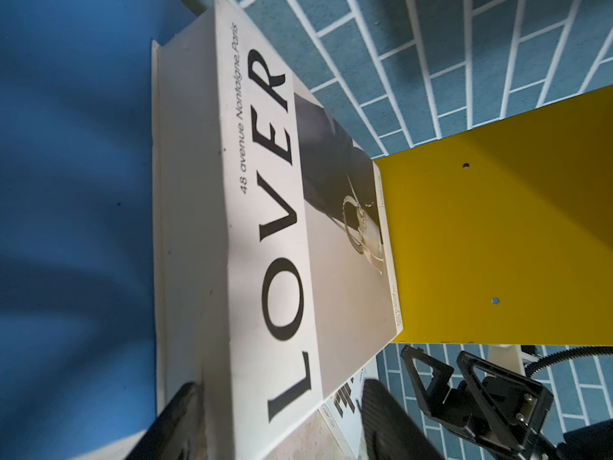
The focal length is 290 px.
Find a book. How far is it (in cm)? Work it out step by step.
Location: (278, 302)
Opposite edges: (270, 44), (282, 439)
Size in pixels = sqrt((282 - 270)^2 + (439 - 44)^2) = 395 px
Physical size: about 17.0 cm
Depth = focal length * physical size / size in pixels = 290 * 17.0 / 395 = 12.5 cm
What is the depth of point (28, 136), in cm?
9.1
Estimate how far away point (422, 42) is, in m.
0.289
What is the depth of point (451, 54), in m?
0.305
